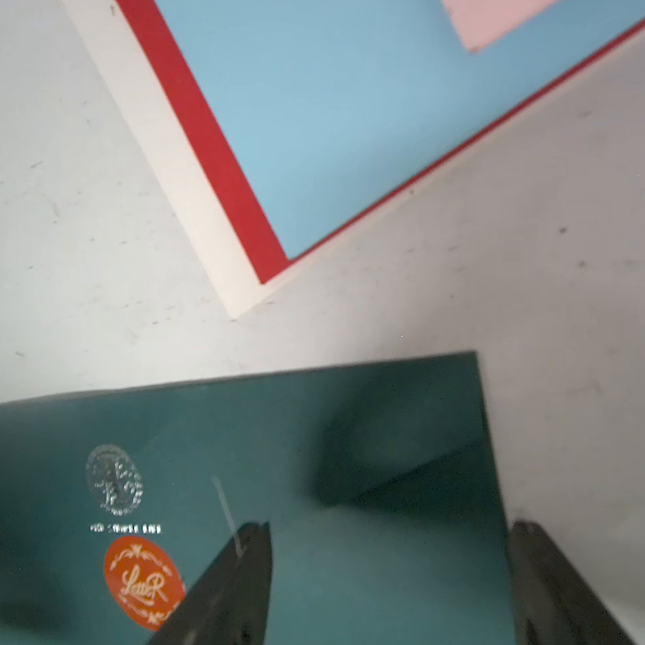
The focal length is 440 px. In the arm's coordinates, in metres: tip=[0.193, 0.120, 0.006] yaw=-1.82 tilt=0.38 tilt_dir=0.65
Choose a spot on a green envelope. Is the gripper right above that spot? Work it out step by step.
Green envelope: pixel (361, 451)
Going straight down, the gripper lands at: (387, 535)
Offset right in the picture ~ -0.006 m
Offset up in the picture ~ 0.018 m
Picture right, in the arm's axes = (cos(yaw), sin(yaw)) = (cos(-1.82), sin(-1.82)) = (-0.247, -0.969)
Picture up, in the arm's axes = (-sin(yaw), cos(yaw)) = (0.969, -0.247)
Move = offset right * picture right + offset up * picture up = -0.006 * (-0.247, -0.969) + 0.018 * (0.969, -0.247) = (0.019, 0.001) m
New position = tip + move = (0.193, 0.120) + (0.019, 0.001) = (0.212, 0.121) m
Distance to move = sqrt(0.019**2 + 0.001**2) = 0.019 m
Lined up (within 0.02 m)? 0.019 < 0.02, so yes
